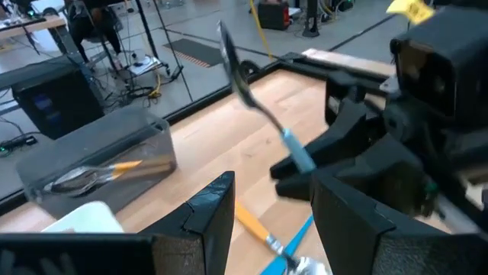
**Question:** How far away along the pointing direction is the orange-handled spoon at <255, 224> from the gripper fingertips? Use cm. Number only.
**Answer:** 16.3

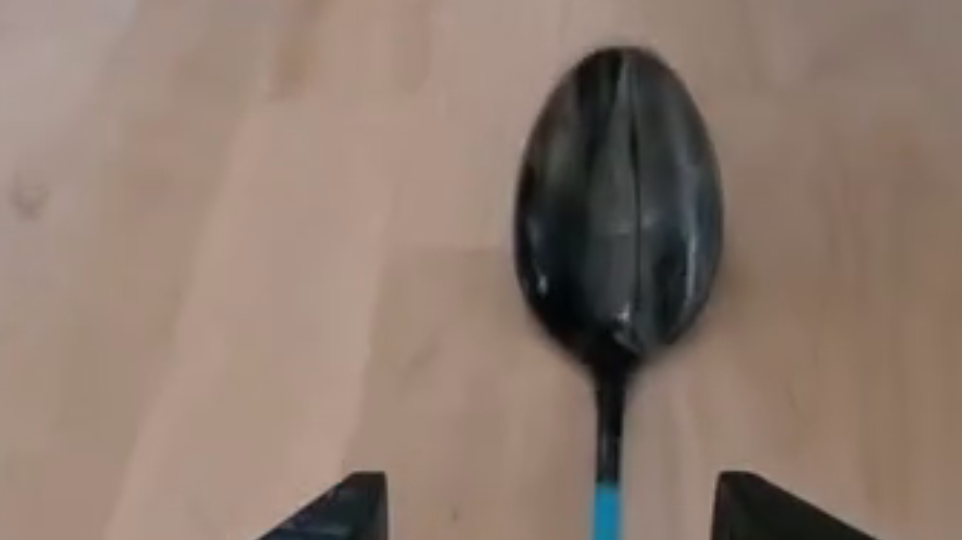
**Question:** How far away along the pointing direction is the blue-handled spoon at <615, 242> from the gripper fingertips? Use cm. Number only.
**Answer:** 8.0

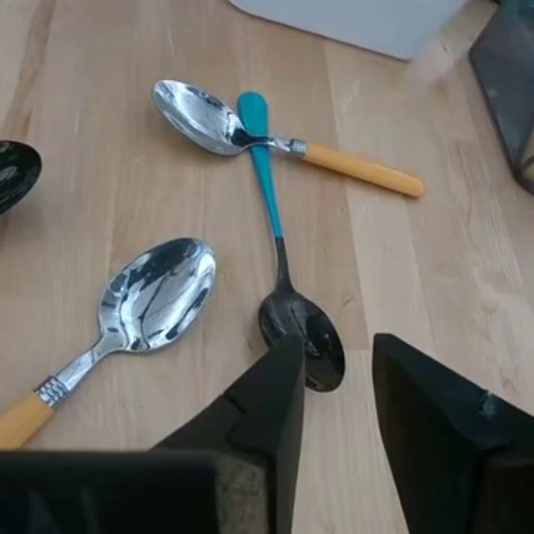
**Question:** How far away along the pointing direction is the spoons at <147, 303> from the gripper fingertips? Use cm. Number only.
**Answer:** 9.8

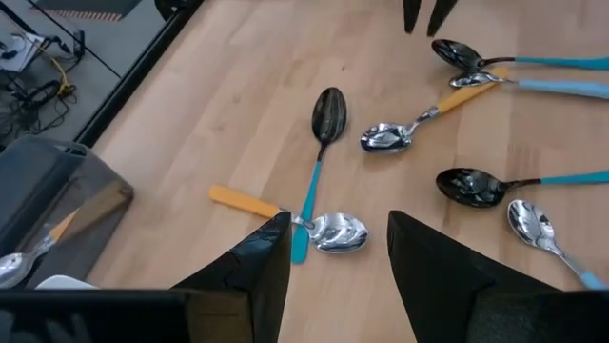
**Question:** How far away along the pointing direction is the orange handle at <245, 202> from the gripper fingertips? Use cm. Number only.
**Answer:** 20.7

